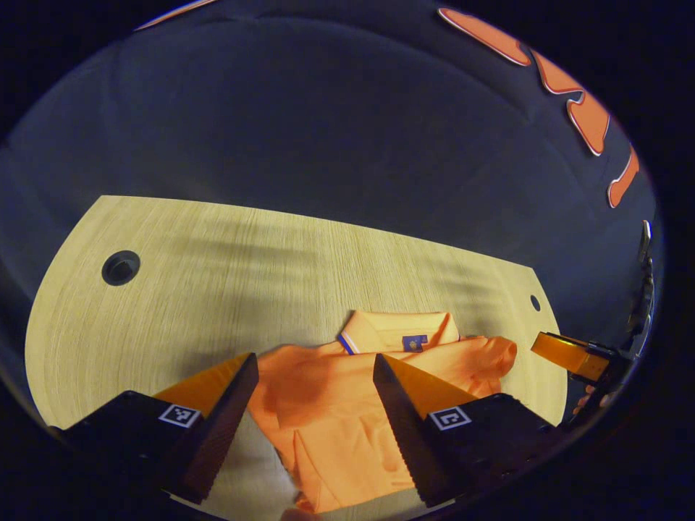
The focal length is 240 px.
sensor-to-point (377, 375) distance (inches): 5.7
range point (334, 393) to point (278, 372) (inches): 2.3
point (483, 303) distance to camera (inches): 14.8
